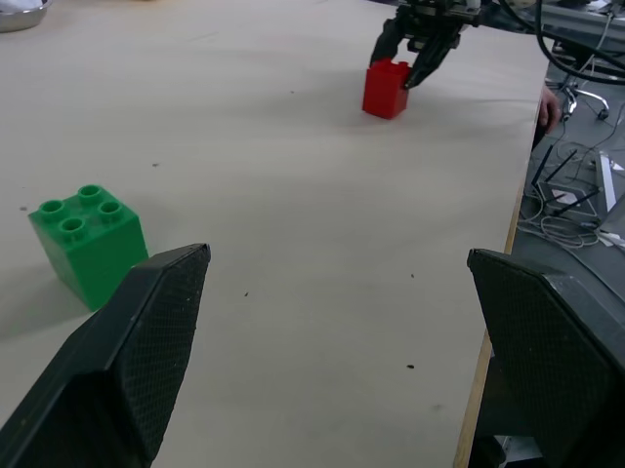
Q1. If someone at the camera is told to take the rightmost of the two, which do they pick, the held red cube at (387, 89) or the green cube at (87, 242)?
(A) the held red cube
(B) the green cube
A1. A

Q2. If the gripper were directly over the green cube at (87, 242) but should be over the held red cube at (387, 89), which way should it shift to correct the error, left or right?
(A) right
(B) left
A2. A

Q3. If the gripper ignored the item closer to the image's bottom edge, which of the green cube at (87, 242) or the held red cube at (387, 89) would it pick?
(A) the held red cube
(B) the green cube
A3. A

